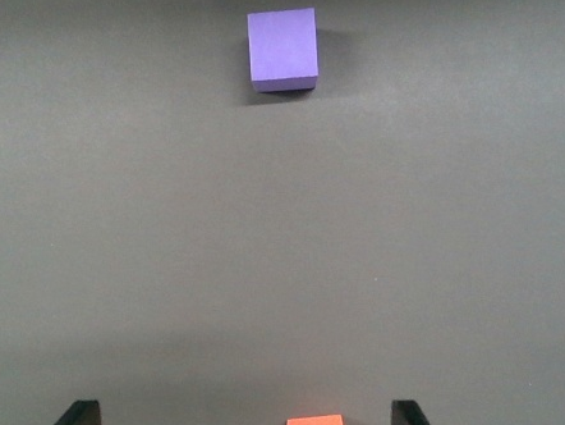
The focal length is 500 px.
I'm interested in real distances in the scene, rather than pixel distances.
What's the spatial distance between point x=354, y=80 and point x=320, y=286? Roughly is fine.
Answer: 22cm
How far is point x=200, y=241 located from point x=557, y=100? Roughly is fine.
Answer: 39cm
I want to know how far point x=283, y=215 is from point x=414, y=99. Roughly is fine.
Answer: 18cm
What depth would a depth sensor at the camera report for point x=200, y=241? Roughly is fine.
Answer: 53cm
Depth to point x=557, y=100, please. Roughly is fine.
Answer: 51cm
